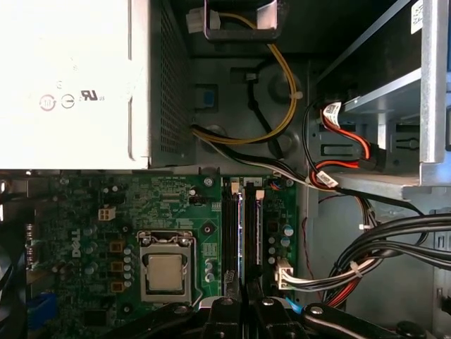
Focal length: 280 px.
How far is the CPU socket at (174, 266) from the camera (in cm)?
25.4
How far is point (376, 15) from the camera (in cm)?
16.7
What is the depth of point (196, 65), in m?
0.26
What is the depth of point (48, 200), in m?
0.25
